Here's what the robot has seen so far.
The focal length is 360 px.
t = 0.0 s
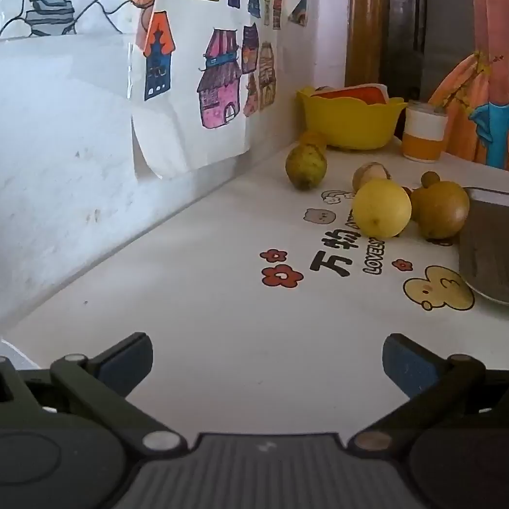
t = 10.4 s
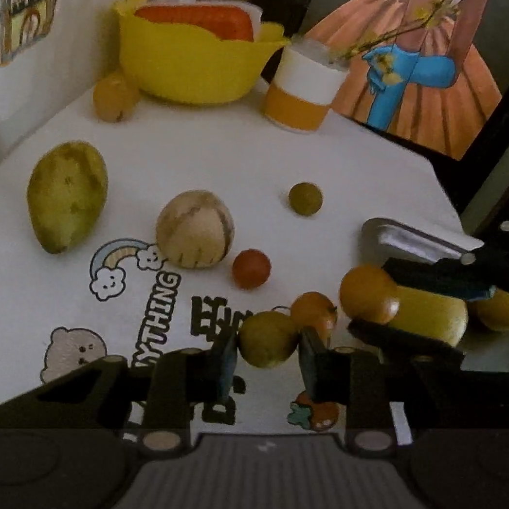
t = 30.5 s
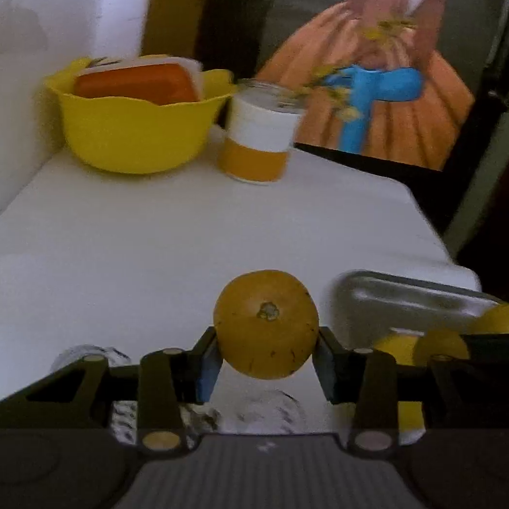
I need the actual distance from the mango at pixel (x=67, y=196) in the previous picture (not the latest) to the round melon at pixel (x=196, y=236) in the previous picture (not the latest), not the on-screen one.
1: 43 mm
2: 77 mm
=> 2
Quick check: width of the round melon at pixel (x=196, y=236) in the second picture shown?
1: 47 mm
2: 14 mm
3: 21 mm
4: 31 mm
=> 1
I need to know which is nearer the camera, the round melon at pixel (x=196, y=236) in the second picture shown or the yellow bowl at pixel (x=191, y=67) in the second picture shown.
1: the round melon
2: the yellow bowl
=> 1
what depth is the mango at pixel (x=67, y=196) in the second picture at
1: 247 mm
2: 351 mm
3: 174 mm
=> 3
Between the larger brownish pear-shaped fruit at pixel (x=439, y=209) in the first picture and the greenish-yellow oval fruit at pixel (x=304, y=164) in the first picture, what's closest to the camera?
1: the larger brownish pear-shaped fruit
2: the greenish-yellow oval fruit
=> 1
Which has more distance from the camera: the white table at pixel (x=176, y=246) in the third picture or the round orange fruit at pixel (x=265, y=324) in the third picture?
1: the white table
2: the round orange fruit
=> 1
